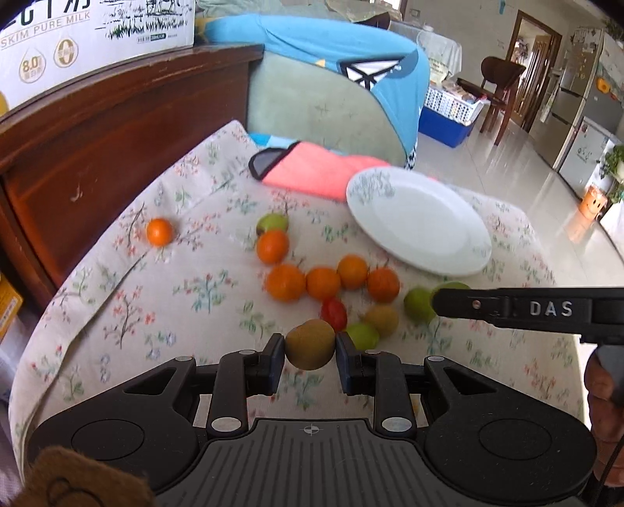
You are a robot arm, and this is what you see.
> pixel (186, 404) or pixel (203, 443) nearer to camera
pixel (203, 443)
> What depth does the camera see pixel (472, 187) at?
about 125.6 centimetres
> How far do you reckon pixel (472, 187) is from pixel (319, 465)?
about 151.2 centimetres
> Pixel (394, 476) and pixel (335, 150): which one is nearer to the camera?
pixel (394, 476)
> Could you estimate how far pixel (319, 465) is from the camera?
about 4.9 centimetres
> From the camera, how far is pixel (261, 437)?
about 5.6 centimetres
